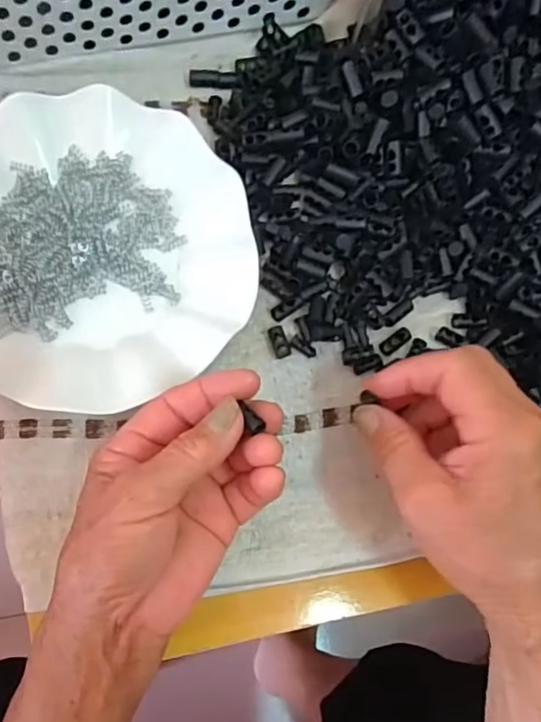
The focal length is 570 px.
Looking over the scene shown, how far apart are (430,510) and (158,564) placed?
0.408 ft

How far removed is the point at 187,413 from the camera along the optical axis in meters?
0.273

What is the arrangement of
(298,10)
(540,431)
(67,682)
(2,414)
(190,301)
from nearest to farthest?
(67,682) < (540,431) < (2,414) < (190,301) < (298,10)

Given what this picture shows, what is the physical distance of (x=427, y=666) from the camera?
1.548 feet

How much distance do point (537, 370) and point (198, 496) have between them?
0.211 m

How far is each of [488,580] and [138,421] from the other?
0.173m

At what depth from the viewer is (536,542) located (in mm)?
250

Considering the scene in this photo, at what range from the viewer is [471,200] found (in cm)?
37.7

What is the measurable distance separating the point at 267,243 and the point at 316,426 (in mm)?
112

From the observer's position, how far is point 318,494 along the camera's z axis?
325 mm

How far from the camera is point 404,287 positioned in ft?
1.217

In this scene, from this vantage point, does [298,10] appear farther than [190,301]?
Yes

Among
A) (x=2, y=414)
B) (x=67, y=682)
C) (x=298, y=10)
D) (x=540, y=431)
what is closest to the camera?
(x=67, y=682)

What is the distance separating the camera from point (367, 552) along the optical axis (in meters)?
0.319

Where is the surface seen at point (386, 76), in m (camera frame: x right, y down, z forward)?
(0.058, -0.149, 0.351)

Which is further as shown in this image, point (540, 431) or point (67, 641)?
point (540, 431)

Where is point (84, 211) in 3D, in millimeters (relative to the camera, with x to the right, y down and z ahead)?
(-109, -84, 335)

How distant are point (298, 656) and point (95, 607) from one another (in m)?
0.566

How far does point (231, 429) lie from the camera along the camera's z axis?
0.837ft

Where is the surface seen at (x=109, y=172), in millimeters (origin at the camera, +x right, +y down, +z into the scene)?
(-97, -108, 346)

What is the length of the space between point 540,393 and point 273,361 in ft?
0.507

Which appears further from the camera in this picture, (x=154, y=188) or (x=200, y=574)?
(x=154, y=188)

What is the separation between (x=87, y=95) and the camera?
1.132ft
